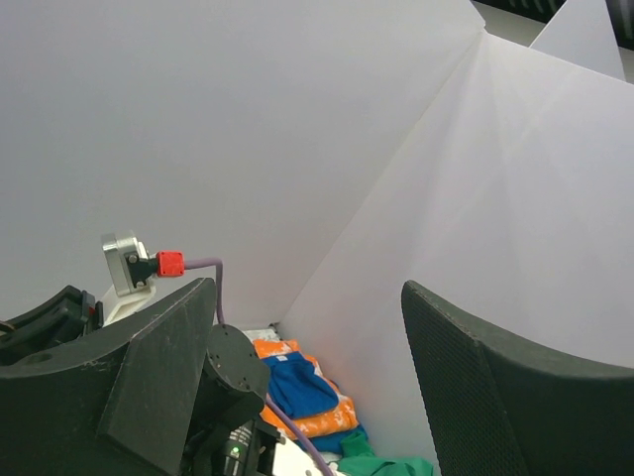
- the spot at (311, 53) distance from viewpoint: 702 millimetres
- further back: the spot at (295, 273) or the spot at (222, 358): The spot at (295, 273)
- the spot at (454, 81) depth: 904 millimetres
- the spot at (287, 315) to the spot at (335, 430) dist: 401 millimetres
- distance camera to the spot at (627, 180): 659 millimetres
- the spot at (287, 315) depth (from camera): 1213 millimetres
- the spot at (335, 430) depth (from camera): 895 millimetres
